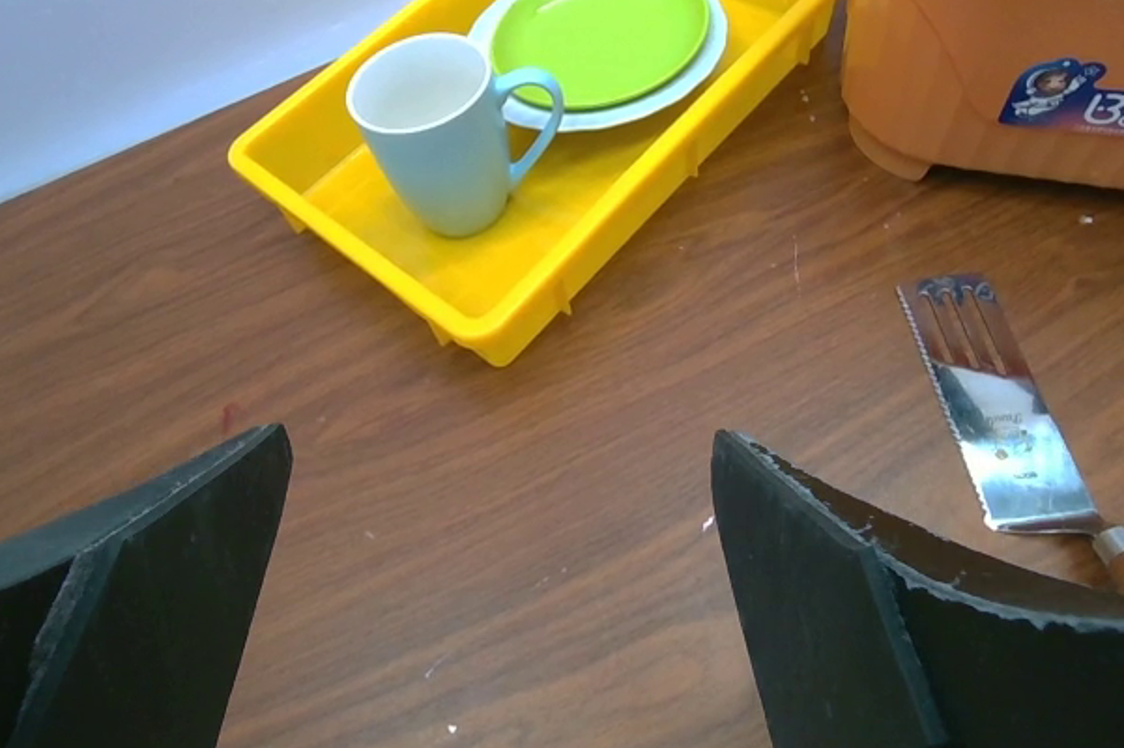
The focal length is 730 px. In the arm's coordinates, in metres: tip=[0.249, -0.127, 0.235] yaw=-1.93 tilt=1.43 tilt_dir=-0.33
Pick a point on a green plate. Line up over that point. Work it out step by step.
Green plate: at (614, 25)
Spot straight below the gripper: (613, 646)
Gap right in the picture ≈ 0.031 m
Gap up in the picture ≈ 0.387 m
Picture right, in the arm's axes = (cos(yaw), sin(yaw)) = (cos(-1.93), sin(-1.93)) = (-0.352, -0.936)
Picture up, in the arm's axes = (-sin(yaw), cos(yaw)) = (0.936, -0.352)
Move = gap right × picture right + gap up × picture up = 0.031 × (-0.352, -0.936) + 0.387 × (0.936, -0.352) = (0.351, -0.165) m
New position = tip + move = (0.249, -0.127) + (0.351, -0.165) = (0.600, -0.292) m
Distance to move = √(0.351² + (-0.165)²) = 0.388 m
Lined up already (within 0.02 m)? 0.388 ≥ 0.02, so no
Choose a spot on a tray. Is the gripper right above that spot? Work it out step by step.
Tray: at (464, 292)
Spot straight below the gripper: (613, 646)
Gap right in the picture ≈ -0.078 m
Gap up in the picture ≈ 0.204 m
Picture right, in the arm's axes = (cos(yaw), sin(yaw)) = (cos(-1.93), sin(-1.93)) = (-0.352, -0.936)
Picture up, in the arm's axes = (-sin(yaw), cos(yaw)) = (0.936, -0.352)
Move = gap right × picture right + gap up × picture up = -0.078 × (-0.352, -0.936) + 0.204 × (0.936, -0.352) = (0.218, 0.001) m
New position = tip + move = (0.249, -0.127) + (0.218, 0.001) = (0.467, -0.126) m
Distance to move = √(0.218² + 0.001²) = 0.218 m
Lined up (within 0.02 m)? 0.218 ≥ 0.02, so no
